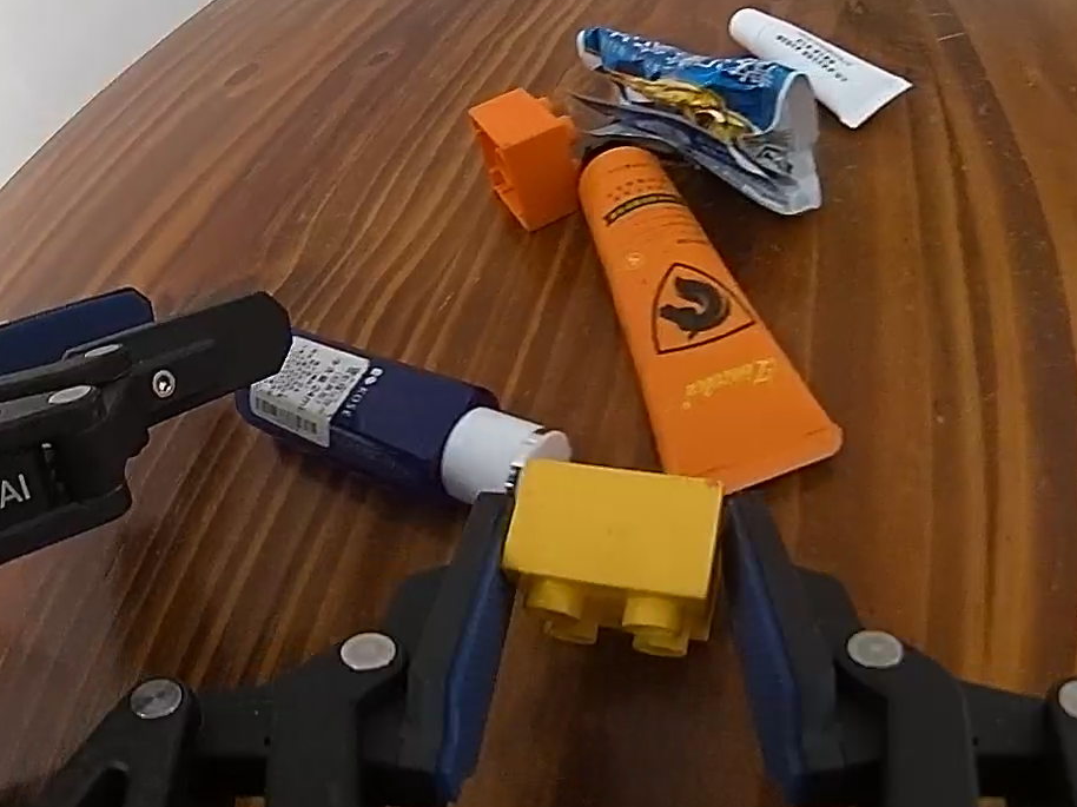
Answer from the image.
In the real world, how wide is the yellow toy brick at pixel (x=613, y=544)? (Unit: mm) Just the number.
32
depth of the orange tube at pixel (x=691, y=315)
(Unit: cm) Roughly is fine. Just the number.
16
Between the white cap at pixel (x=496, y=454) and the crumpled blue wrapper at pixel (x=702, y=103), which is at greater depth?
crumpled blue wrapper
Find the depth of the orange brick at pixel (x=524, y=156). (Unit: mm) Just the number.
200
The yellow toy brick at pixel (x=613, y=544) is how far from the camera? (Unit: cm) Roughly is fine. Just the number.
10
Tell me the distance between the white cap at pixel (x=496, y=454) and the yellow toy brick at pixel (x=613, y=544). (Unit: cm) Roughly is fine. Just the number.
4
